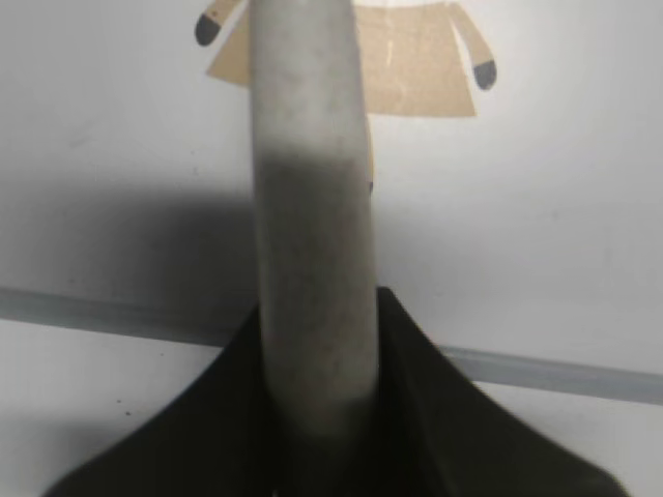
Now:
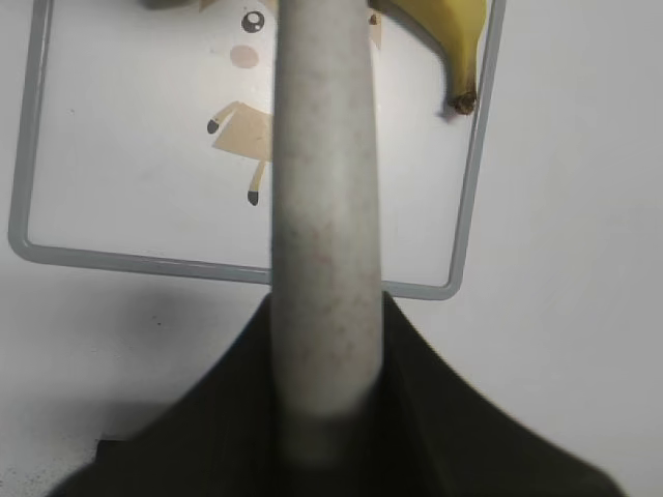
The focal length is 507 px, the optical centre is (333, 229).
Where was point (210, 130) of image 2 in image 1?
[202, 39]
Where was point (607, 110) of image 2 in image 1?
out of view
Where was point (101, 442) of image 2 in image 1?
out of view
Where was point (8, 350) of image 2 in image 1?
out of view
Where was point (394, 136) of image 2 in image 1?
[621, 44]
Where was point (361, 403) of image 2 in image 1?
moved
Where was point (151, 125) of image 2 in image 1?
[84, 32]
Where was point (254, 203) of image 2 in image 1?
hidden
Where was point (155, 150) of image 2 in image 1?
[95, 85]
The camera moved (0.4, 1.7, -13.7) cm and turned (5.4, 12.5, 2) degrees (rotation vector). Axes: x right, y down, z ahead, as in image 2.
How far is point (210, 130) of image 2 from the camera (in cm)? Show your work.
Same point in image 1: (202, 39)
Lens distortion: small
With the camera's turn undone = (202, 39) rotated by (-5.4, -12.5, -2) degrees = (75, 85)
Disparity in x = 75 − 210 = -135 px
Pixels from centre = 75 − 333 = -258 px
Depth = (focal length × move right − pixels from centre × move ahead) ÷ disparity = (507 × 0.4 − (-258) × (-13.7)) ÷ (-135) = (202.8 − 3534.6) ÷ (-135) = -3331.8 ÷ (-135) = 24.7 cm
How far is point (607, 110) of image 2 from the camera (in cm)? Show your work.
Same point in image 1: out of view, so can't triangulate
Depth by eye ≈ 29.2 cm
